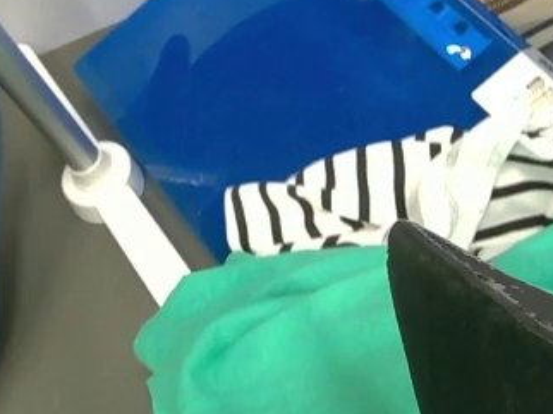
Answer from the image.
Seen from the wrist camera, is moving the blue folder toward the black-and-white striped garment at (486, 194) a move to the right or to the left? Right.
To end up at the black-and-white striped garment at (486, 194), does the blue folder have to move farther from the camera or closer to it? Closer.
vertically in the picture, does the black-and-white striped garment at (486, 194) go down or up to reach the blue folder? Up.
